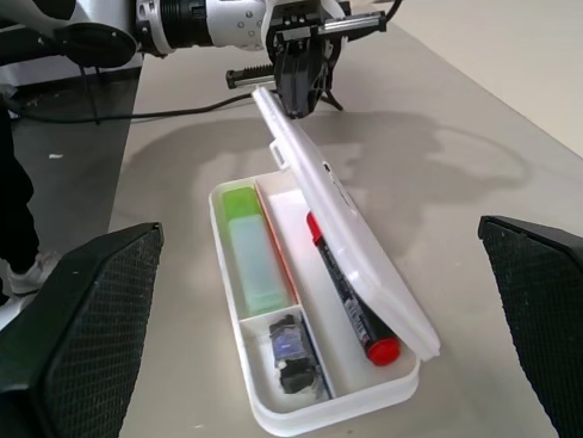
[INFO] depth to the spot at x=183, y=137: 46 cm
[INFO] camera-to-pencil case at x=322, y=403 distance: 22 cm
[INFO] the spot at x=359, y=23 distance to camera: 31 cm
[INFO] depth to the spot at x=179, y=219: 36 cm
[INFO] the spot at x=520, y=254–the pencil case at x=322, y=403 distance: 16 cm
[INFO] the spot at x=520, y=254 camera depth: 9 cm
[INFO] the spot at x=430, y=162 vs the spot at x=309, y=432 depth delta: 16 cm
